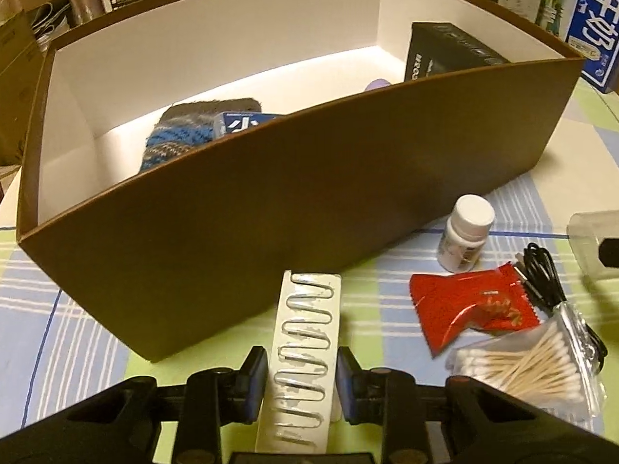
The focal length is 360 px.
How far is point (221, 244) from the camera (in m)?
0.142
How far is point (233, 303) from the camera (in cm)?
18.4
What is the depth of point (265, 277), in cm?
18.1
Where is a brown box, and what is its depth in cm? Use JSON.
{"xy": [262, 221], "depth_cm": 14.5}
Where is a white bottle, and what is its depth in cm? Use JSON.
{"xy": [466, 233], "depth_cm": 19.2}
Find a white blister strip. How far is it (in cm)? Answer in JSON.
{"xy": [306, 347], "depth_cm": 13.2}
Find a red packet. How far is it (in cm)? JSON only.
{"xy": [463, 311], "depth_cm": 17.5}
